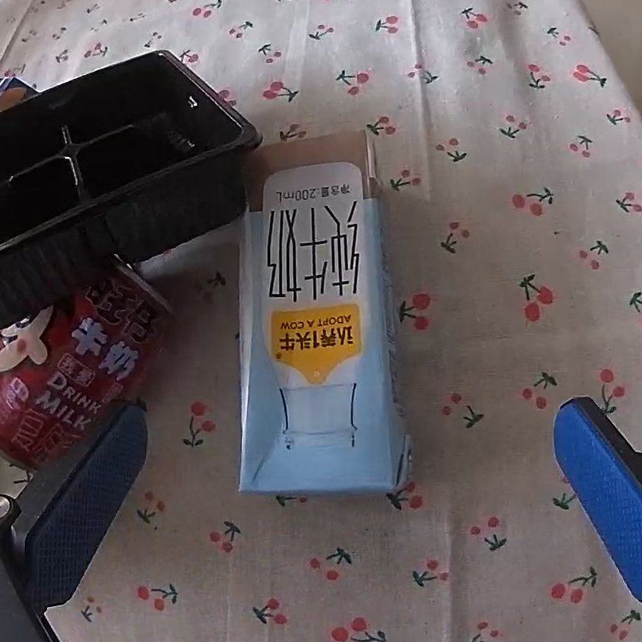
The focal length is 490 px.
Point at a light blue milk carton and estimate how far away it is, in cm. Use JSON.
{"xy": [324, 424], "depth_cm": 13.3}
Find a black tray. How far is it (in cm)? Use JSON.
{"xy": [125, 161], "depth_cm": 16.9}
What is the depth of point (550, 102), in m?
0.213
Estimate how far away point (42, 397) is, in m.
0.139
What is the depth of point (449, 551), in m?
0.146
